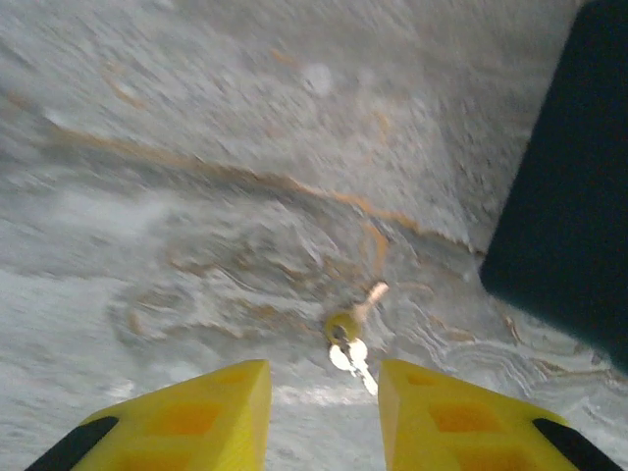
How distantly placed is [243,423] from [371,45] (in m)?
0.122

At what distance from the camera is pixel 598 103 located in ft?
0.416

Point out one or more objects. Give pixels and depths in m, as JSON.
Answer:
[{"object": "box", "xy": [564, 197], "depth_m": 0.128}, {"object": "table", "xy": [177, 197], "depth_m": 0.129}, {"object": "key", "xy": [354, 350], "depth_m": 0.152}]

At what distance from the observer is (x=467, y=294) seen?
157 millimetres

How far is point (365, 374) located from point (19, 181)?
0.139 m

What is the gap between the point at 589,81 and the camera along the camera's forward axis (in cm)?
13.3

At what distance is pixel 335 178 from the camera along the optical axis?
0.453 ft

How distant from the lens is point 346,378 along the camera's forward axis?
6.04 inches

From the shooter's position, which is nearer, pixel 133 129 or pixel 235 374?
pixel 235 374

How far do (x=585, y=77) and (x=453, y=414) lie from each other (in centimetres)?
13.0

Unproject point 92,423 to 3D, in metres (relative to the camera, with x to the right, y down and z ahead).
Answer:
(-0.037, 0.031, 0.063)

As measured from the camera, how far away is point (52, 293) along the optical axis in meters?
0.127

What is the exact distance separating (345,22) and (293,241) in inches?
3.04

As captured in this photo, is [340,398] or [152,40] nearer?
[152,40]

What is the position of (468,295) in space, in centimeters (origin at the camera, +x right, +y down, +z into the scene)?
(6.1, 2.4, 15.7)

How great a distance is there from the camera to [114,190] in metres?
0.125

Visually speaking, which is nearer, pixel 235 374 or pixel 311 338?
pixel 235 374

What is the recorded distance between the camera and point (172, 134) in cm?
12.5
